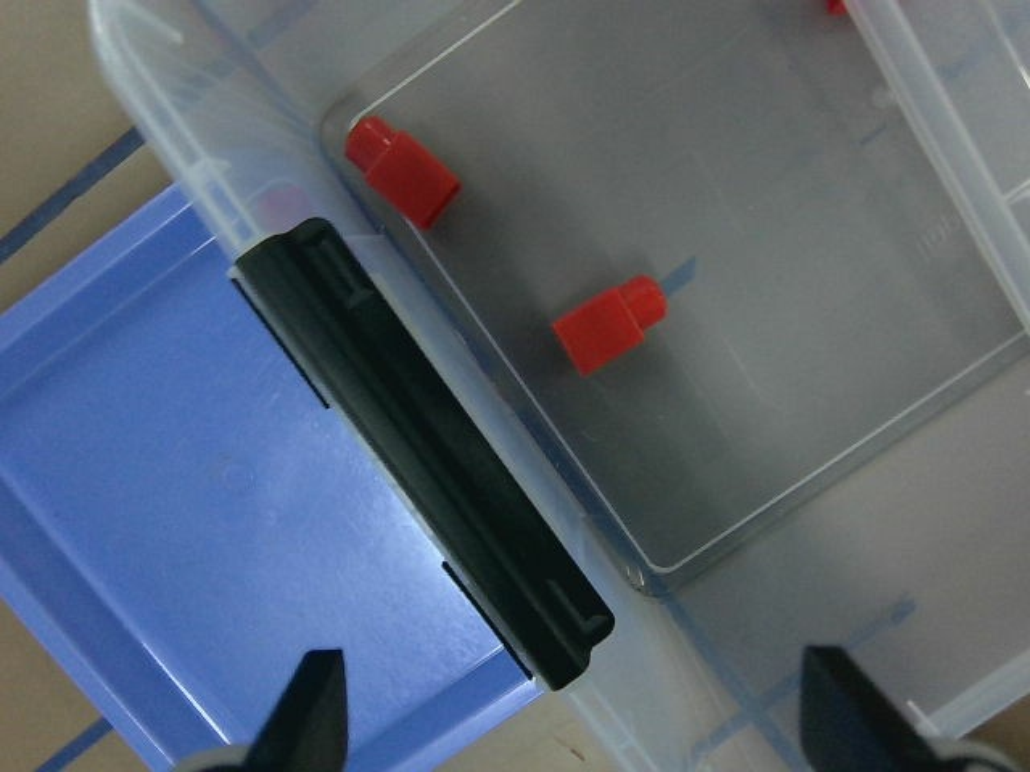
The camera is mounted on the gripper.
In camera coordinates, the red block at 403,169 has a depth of 36.8 centimeters.
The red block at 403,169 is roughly 3.1 centimeters across.
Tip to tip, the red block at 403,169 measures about 6.0 centimeters.
